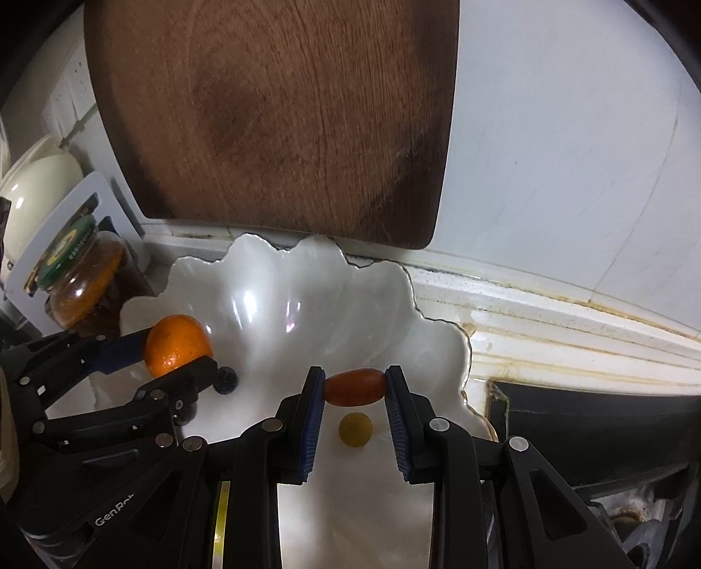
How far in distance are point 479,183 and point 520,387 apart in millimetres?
157

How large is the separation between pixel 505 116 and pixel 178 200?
9.10 inches

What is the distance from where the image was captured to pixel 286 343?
0.214m

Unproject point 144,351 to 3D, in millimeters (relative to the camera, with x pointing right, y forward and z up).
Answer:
(-124, 122, -30)

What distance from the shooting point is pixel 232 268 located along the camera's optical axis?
0.676 ft

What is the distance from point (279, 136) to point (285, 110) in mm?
16

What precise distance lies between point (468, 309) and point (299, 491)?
7.44 inches

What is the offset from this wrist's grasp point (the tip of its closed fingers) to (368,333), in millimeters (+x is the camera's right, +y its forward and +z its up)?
(9, 66, 13)

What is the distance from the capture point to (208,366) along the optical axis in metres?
0.127

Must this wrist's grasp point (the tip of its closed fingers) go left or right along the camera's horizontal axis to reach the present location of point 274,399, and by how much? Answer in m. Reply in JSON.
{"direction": "left", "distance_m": 0.061}

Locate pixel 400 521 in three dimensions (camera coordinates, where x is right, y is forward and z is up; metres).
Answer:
(0.027, 0.119, -0.130)

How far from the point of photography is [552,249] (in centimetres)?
15.2

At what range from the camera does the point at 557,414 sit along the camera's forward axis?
0.160m

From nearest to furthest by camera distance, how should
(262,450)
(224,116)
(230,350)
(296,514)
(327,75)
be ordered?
(262,450)
(327,75)
(224,116)
(296,514)
(230,350)

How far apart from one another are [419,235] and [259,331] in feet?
0.493

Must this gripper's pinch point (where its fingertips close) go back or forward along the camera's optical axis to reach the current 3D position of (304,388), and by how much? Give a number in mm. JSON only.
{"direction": "back", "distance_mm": 27}

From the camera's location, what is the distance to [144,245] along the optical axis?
0.280m

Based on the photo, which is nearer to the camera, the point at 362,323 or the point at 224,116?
the point at 224,116

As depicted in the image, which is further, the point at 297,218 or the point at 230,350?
the point at 230,350

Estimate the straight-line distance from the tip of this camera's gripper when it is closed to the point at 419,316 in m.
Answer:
0.060

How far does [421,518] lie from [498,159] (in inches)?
8.11

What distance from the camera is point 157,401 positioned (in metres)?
0.084

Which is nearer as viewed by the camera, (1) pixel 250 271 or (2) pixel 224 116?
(2) pixel 224 116

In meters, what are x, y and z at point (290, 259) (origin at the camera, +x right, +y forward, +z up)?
(-0.050, 0.206, 0.032)

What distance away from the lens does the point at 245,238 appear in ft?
0.662

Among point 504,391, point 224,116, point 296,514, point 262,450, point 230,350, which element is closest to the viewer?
point 262,450

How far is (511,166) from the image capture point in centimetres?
12.1
